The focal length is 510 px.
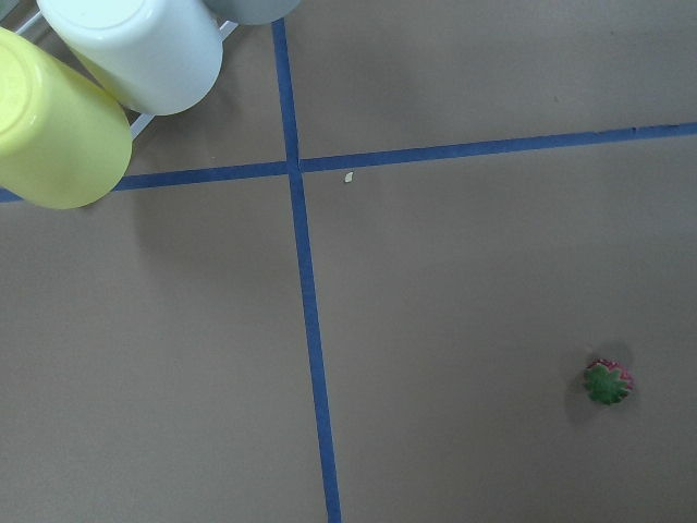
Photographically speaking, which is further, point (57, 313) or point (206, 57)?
point (57, 313)

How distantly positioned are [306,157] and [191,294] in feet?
0.427

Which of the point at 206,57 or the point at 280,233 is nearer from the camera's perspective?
the point at 206,57

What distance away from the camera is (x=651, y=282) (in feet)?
1.277

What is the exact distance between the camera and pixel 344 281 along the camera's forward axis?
1.220 ft

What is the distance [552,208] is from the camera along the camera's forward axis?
38.6 cm

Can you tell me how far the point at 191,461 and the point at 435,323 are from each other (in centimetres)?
20.1

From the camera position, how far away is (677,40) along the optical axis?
0.399 meters

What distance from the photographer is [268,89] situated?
14.68 inches

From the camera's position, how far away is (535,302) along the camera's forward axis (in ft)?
1.253

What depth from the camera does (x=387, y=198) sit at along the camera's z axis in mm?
377

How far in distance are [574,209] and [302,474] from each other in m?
0.283

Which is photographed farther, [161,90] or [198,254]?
[198,254]

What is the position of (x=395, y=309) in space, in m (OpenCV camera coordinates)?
(0.035, 0.034, 0.374)

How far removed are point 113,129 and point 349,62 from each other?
0.184 metres

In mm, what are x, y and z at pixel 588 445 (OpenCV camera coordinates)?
(180, 136, 381)

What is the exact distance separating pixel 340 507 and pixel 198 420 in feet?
0.392

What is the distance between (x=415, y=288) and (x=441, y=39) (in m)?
0.190

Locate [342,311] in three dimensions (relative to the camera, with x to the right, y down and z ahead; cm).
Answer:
(-0.5, 3.4, 37.1)

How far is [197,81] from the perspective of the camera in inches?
10.84

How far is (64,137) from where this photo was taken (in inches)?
9.05
